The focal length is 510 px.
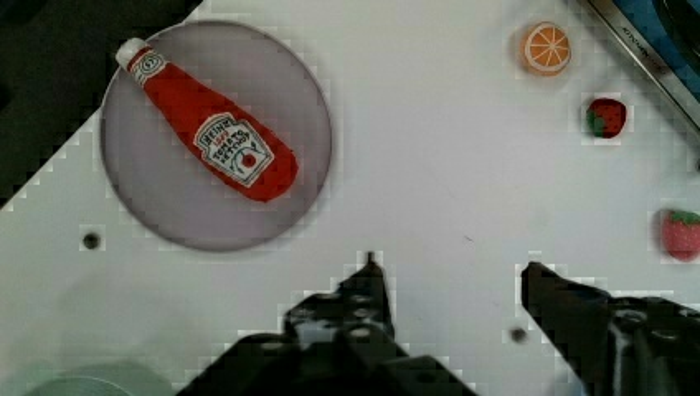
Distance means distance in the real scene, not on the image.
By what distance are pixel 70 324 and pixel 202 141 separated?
0.709ft

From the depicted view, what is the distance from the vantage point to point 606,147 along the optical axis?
48.8 cm

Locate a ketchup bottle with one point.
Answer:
(210, 124)

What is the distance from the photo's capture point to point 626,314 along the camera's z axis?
12.4cm

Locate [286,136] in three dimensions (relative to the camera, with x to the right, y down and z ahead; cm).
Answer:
(-6.9, -5.5, 49.1)

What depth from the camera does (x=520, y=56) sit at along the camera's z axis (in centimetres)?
49.4

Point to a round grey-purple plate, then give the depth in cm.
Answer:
(156, 223), 48.1 cm

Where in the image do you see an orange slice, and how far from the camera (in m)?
(547, 48), 0.485 m

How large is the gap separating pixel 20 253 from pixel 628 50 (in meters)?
0.613

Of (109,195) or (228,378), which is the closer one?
(228,378)

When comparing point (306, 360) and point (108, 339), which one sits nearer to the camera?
point (306, 360)

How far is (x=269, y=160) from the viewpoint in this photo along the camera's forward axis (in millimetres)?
456

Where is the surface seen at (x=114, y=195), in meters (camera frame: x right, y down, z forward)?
(-0.229, 0.003, 0.481)

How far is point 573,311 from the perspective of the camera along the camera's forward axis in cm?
14.1

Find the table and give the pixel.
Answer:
(430, 165)

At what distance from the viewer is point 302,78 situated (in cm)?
49.2

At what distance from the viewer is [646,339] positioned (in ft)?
0.364

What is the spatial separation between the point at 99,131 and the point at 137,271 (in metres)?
0.136

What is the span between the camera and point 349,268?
477 mm

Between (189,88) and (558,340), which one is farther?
(189,88)

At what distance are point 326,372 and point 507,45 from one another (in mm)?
457
